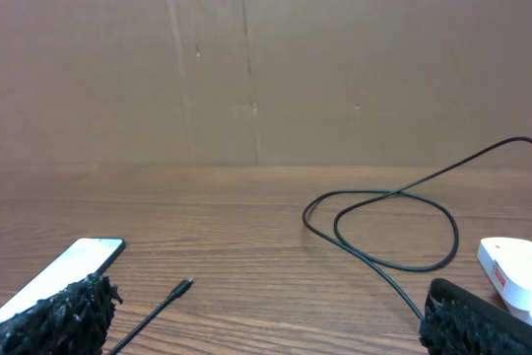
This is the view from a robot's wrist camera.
Identify whether the phone near 92,252 is left or right of the gripper in the image.

left

How far must the end effector move forward until its tips are level with the phone near 92,252, in millimetres? Roughly is fine. Leave out the unit.

262

